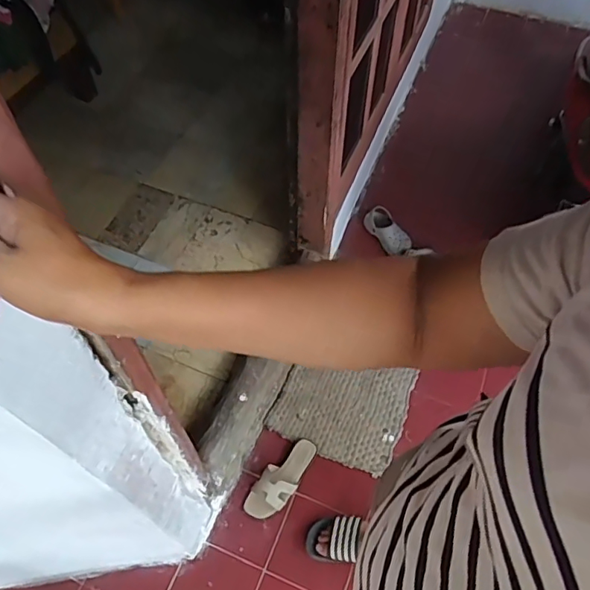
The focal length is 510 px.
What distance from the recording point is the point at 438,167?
1.875m

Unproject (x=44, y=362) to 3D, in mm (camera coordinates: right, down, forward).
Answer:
(-240, 65, 491)

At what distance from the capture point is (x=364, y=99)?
1.560 meters

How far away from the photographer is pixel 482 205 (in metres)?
1.892

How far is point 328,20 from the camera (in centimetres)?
108.8

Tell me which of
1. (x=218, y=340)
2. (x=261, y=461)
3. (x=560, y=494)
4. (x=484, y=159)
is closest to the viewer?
(x=560, y=494)

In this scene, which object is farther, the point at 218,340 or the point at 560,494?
the point at 218,340

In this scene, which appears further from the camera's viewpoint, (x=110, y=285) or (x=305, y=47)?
(x=305, y=47)

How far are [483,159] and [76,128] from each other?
1.678 meters

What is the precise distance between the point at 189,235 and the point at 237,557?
43.06 inches

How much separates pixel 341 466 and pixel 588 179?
99.4 cm

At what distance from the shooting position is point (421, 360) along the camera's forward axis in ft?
1.383

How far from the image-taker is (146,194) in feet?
6.619

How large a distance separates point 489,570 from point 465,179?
1757mm

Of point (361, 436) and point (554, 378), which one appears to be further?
point (361, 436)

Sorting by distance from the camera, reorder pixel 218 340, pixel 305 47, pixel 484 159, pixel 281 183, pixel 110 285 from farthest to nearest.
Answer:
pixel 281 183 → pixel 484 159 → pixel 305 47 → pixel 218 340 → pixel 110 285

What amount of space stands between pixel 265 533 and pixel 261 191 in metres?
1.344

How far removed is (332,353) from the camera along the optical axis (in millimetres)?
397

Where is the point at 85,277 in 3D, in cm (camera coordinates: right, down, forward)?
(-13.2, -1.1, 32.3)

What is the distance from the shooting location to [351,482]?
1395 mm

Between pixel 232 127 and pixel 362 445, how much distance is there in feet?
4.363

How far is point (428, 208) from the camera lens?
1.951 metres

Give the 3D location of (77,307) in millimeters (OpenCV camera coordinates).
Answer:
(-138, 8, 325)
